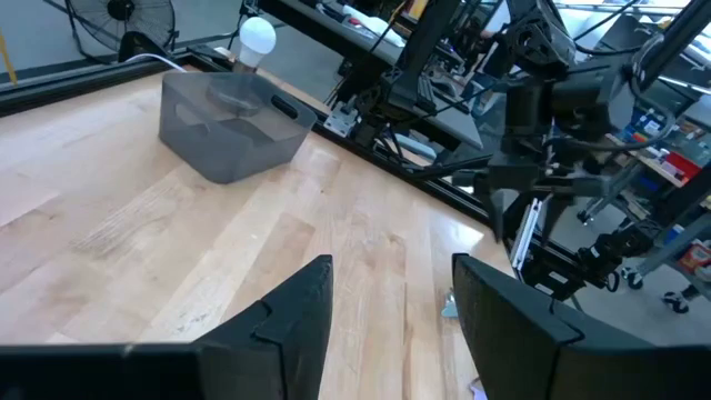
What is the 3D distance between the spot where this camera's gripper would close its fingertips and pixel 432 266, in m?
0.457

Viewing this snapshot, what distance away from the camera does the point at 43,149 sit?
0.364 metres

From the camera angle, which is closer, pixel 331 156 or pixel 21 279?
pixel 21 279

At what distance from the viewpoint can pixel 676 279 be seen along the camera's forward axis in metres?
3.518

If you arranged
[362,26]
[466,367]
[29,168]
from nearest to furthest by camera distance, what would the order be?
[29,168]
[466,367]
[362,26]

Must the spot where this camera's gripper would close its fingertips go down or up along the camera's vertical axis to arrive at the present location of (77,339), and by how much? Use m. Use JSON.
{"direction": "down", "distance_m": 0.077}

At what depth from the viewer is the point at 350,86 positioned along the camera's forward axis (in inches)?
35.68

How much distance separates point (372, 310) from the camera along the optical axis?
0.416 meters

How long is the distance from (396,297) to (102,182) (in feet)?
1.154

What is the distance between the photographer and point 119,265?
12.21 inches

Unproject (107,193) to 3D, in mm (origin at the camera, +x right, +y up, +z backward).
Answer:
(-254, 10, -360)

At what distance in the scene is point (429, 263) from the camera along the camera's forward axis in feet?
1.800

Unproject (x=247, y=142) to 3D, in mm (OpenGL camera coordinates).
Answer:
(-131, 72, -424)

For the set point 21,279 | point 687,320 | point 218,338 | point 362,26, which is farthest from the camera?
point 687,320

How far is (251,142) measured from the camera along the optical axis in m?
0.432

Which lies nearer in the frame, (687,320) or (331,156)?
(331,156)

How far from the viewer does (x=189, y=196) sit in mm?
413

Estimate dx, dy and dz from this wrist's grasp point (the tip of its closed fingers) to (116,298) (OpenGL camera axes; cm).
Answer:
(-20.5, -5.7, -17.7)

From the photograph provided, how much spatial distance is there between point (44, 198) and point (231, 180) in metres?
0.185

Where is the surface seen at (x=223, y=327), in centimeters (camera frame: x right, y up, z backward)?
(-2.4, -2.2, -6.4)

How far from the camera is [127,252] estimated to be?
0.322m

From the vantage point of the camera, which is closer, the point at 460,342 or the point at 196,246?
the point at 196,246

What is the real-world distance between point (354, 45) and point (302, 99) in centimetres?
25.7

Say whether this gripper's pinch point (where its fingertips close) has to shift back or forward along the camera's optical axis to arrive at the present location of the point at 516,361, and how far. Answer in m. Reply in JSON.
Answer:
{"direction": "back", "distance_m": 0.038}

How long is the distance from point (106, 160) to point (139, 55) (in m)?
0.301

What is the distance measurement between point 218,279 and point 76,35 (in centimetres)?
271.5

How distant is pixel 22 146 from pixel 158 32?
7.348ft
